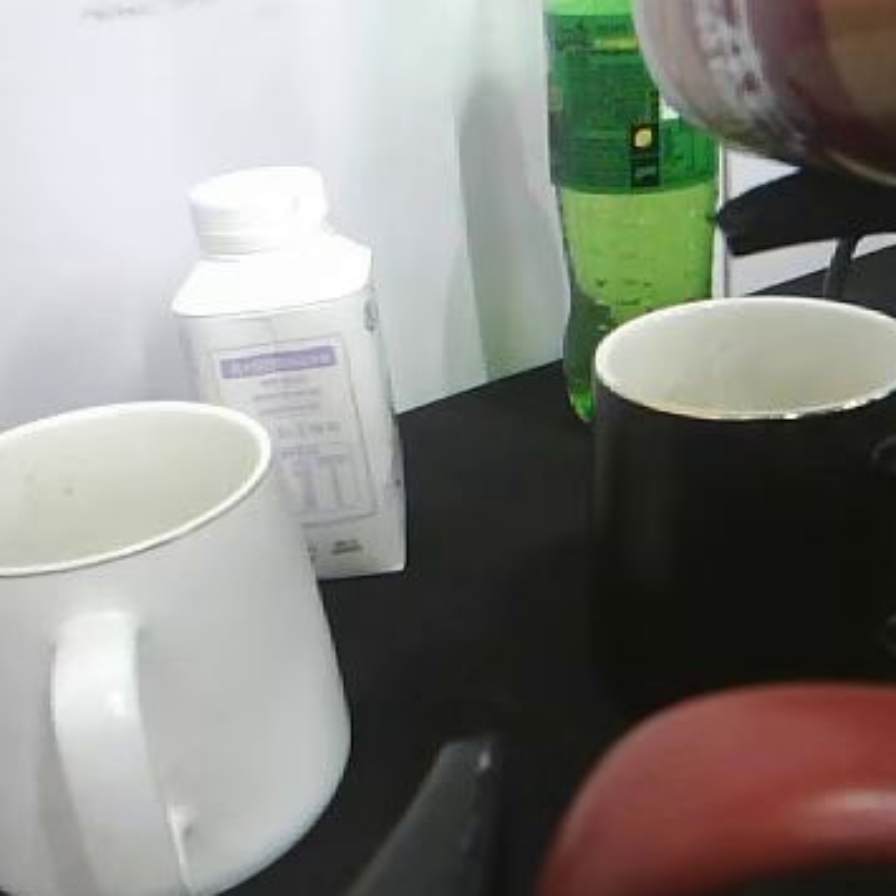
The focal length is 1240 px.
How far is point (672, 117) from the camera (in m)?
0.43
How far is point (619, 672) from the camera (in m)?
0.32
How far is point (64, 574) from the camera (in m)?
0.23
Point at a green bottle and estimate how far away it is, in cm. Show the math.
Location: (632, 162)
Opposite edges: (551, 179), (717, 169)
Size in pixels = √((717 - 551)² + (179 - 169)²) = 166 px
Actual size ≈ 5.9 cm
Depth = focal length × actual size / size in pixels = 1240 × 5.9 / 166 = 44.1 cm
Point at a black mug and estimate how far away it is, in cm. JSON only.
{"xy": [776, 518], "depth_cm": 28.0}
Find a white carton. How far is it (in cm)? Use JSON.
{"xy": [291, 362], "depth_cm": 35.4}
